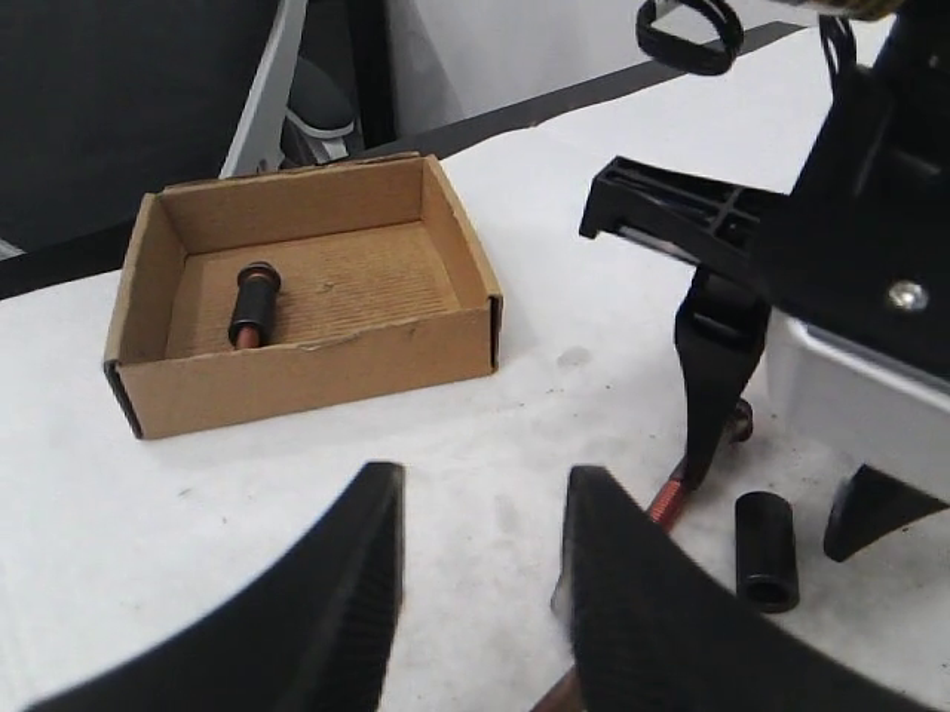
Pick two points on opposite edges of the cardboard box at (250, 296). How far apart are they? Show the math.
Physical size ≈ 15.3 cm
Opposite edges: (111, 322), (483, 254)
Size in the image = √((483 - 111)² + (322 - 254)²) = 378 px
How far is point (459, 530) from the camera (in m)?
0.253
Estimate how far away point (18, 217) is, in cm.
63.4
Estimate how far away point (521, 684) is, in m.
0.209
